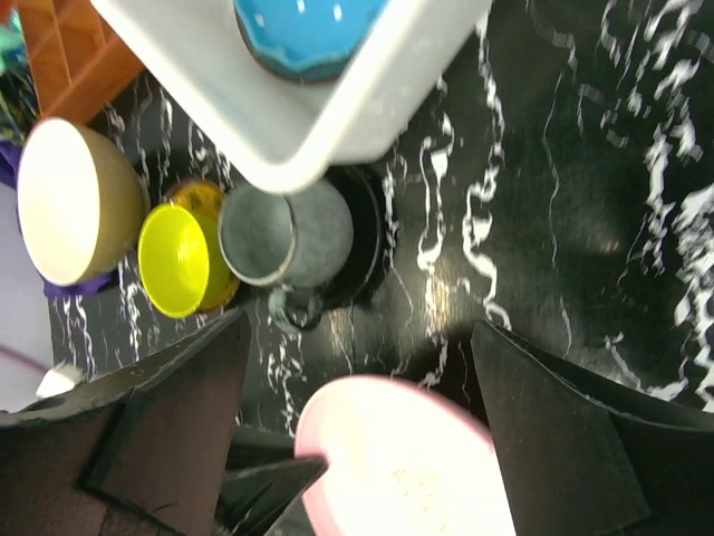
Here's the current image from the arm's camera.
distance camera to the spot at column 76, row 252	53.9 centimeters
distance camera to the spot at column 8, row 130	58.6 centimeters
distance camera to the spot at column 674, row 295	27.1 centimeters
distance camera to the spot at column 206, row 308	44.6 centimeters
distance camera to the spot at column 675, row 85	26.3 centimeters
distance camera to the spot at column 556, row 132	30.0 centimeters
